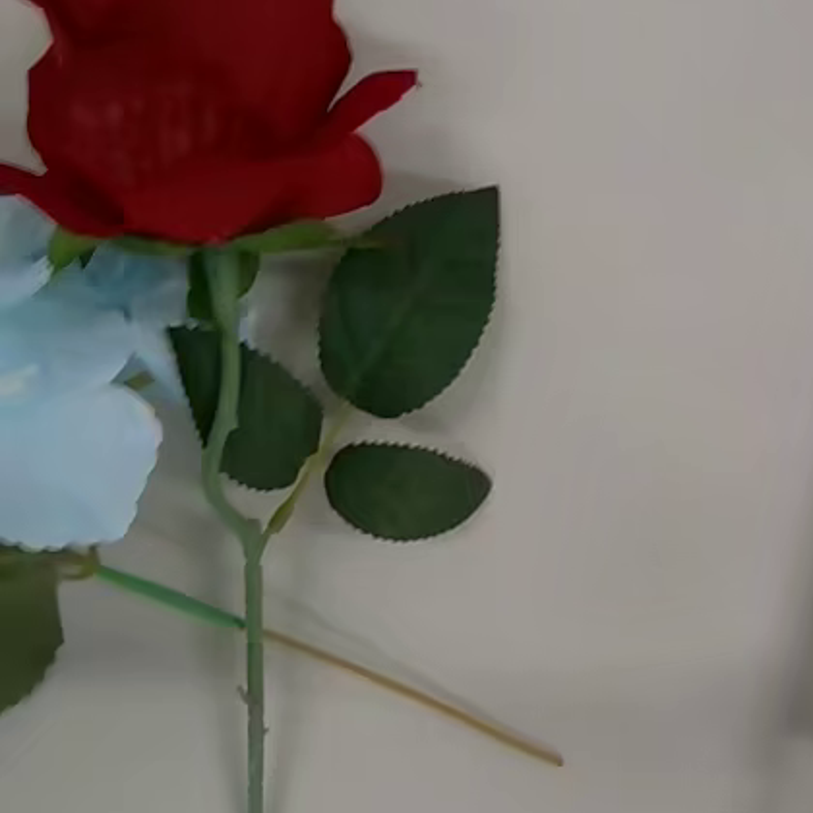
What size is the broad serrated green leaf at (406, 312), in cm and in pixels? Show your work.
Real size: about 5.7 cm
Edges: (400, 416), (414, 205)
Size in pixels = sqrt((414 - 400)^2 + (416 - 205)^2) = 211 px
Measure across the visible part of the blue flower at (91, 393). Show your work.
Real size: about 6.7 cm
Edges: (91, 262), (91, 542)
Size in pixels = 542 - 262 = 280 px
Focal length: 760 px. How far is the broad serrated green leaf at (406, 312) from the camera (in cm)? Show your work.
Distance from the camera = focal length * real size / size in pixels = 760 * 5.7 / 211 = 20.5 cm
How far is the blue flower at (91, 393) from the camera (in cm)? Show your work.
Distance from the camera = focal length * real size / size in pixels = 760 * 6.7 / 280 = 18.2 cm
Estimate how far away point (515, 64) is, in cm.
20.3
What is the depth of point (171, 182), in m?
0.148
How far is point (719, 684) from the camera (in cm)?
28.2
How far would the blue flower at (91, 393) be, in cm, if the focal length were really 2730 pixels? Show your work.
Distance from the camera = focal length * real size / size in pixels = 2730 * 6.7 / 280 = 65.3 cm
